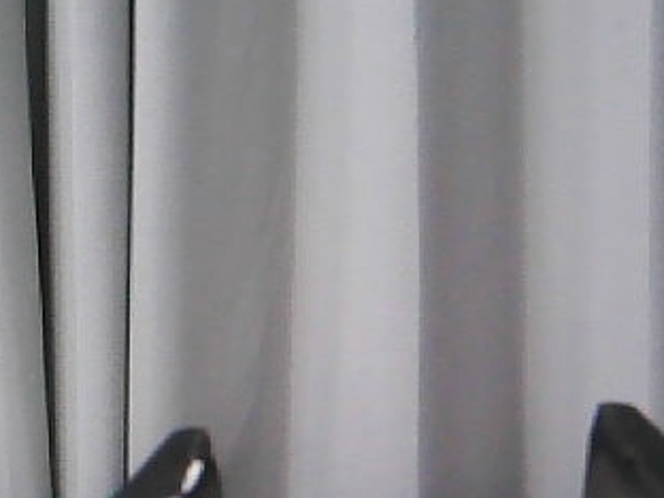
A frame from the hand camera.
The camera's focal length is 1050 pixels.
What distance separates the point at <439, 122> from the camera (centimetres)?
74.8 cm
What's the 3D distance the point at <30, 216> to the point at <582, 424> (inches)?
17.2 in
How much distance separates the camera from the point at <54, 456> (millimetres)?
828 mm
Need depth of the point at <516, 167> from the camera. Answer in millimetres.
763 mm
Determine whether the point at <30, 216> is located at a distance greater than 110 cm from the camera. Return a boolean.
False
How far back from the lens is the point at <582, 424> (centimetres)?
77.2 cm
